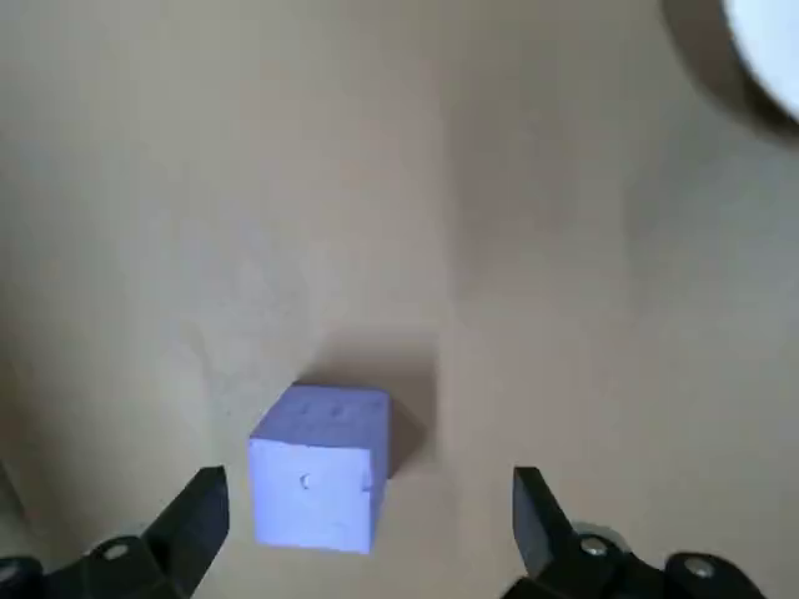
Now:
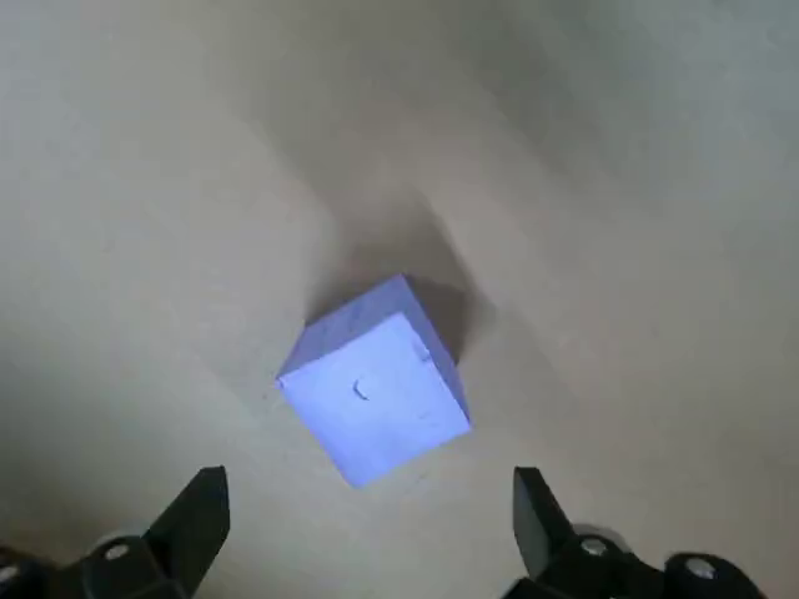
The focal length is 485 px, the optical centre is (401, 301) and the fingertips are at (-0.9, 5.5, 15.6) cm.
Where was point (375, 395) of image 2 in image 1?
[314, 491]
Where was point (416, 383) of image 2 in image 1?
[347, 502]
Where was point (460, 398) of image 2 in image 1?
[373, 528]
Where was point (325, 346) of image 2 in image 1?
[297, 432]
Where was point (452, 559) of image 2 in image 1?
out of view
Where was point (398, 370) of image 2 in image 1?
[341, 485]
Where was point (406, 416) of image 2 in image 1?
[327, 518]
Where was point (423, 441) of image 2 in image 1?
[331, 541]
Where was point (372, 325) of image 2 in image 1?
[341, 443]
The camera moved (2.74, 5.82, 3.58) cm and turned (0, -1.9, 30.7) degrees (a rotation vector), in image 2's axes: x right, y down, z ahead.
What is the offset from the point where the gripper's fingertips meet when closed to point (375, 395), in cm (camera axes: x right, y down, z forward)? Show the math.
In image 1: (314, 491)
Lens distortion: small
With the camera's turn undone = (314, 491) rotated by (0, 1.9, -30.7) degrees = (438, 504)
Shift in y = 504 - 395 = 109 px
Pixels from centre = 504 - 301 = 203 px
Depth = (focal length * move down - pixels from centre * move ahead) / shift = (485 * 5.82 - 203 * 3.58) / 109 = (2822.7 - 726.74) / 109 = 2095.96 / 109 = 19.2 cm
Right of the camera = (x - centre x) * depth / focal length = (375 - 401) * 19.2 / 485 = -1.0 cm
Down from the camera = (y - centre y) * depth / focal length = (395 - 301) * 19.2 / 485 = 3.7 cm
Offset = (right, down, depth) - fingertips = (-1.0, 3.7, 19.2) - (-0.9, 5.5, 15.6) = (-0.1, -1.8, 3.6) cm
Would the fingertips close on that exact spot? no
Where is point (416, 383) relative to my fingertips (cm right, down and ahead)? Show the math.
In image 1: (347, 502)
Lens distortion: small
With the camera's turn undone = (347, 502) rotated by (0, 1.9, -30.7) degrees = (473, 497)
Shift in y = 497 - 383 = 114 px
Pixels from centre = 497 - 301 = 196 px
Depth = (focal length * move down - pixels from centre * move ahead) / shift = (485 * 5.82 - 196 * 3.58) / 114 = (2822.7 - 701.68) / 114 = 2121.02 / 114 = 18.6 cm
Right of the camera = (x - centre x) * depth / focal length = (416 - 401) * 18.6 / 485 = 0.6 cm
Down from the camera = (y - centre y) * depth / focal length = (383 - 301) * 18.6 / 485 = 3.1 cm
Offset = (right, down, depth) - fingertips = (0.6, 3.1, 18.6) - (-0.9, 5.5, 15.6) = (1.5, -2.4, 3.0) cm
Would the fingertips close on that exact spot? no
